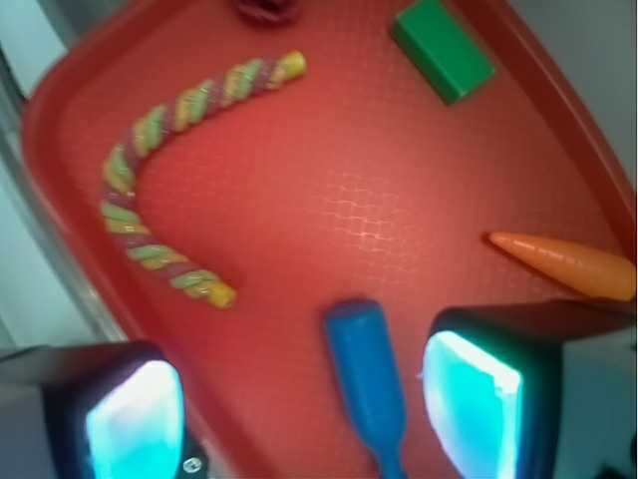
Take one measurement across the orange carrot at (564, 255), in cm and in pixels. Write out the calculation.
Actual size: about 2.2 cm
Opposite edges: (558, 281), (569, 241)
Size in the image = sqrt((569 - 558)^2 + (281 - 241)^2) = 41 px
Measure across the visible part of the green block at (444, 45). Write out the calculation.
Actual size: about 3.3 cm
Opposite edges: (417, 67), (463, 30)
Size in the image = sqrt((463 - 417)^2 + (67 - 30)^2) = 59 px
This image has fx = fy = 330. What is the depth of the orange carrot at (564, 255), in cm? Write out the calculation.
Depth = focal length * actual size / size in the image = 330 * 2.2 / 41 = 17.7 cm
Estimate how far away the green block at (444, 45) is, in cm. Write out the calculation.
Depth = focal length * actual size / size in the image = 330 * 3.3 / 59 = 18.5 cm
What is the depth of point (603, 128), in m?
0.183
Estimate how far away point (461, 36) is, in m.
0.175
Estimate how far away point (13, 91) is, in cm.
20.0
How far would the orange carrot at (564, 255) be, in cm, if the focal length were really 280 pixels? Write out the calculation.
Depth = focal length * actual size / size in the image = 280 * 2.2 / 41 = 15.0 cm
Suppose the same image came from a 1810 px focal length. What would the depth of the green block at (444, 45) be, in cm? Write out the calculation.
Depth = focal length * actual size / size in the image = 1810 * 3.3 / 59 = 101.2 cm
